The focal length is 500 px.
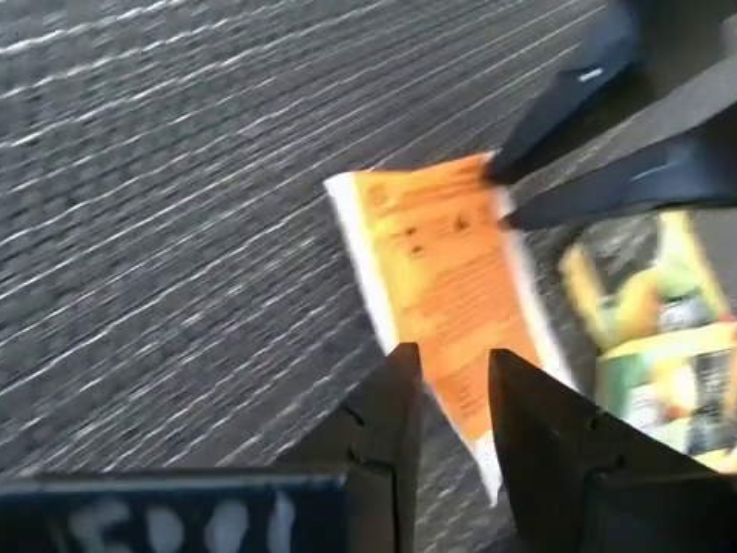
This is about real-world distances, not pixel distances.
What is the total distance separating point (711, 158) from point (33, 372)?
0.455 ft

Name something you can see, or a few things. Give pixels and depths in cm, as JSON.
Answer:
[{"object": "orange tea sachet", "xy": [435, 271], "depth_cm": 13.2}]

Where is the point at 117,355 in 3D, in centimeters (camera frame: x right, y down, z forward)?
(-4.7, 1.5, 9.7)

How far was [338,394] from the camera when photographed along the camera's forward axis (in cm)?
11.9

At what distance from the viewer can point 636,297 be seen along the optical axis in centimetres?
17.5

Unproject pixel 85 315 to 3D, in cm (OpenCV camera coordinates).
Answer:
(-5.1, 0.7, 9.5)

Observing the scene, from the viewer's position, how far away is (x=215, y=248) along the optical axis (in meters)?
0.107

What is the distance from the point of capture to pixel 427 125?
0.448 ft

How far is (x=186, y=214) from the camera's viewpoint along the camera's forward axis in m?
0.105

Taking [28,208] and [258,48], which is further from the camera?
[258,48]

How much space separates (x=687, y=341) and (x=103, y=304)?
0.194m

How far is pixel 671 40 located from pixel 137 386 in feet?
0.463

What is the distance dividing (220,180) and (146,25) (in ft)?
0.108

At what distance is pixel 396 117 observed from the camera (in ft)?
0.432

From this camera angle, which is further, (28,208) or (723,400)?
(723,400)

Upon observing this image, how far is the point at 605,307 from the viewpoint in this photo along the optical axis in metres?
0.167

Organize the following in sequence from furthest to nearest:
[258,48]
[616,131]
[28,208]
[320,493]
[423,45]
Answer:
1. [616,131]
2. [423,45]
3. [258,48]
4. [28,208]
5. [320,493]

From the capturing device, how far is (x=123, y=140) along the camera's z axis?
0.100 meters
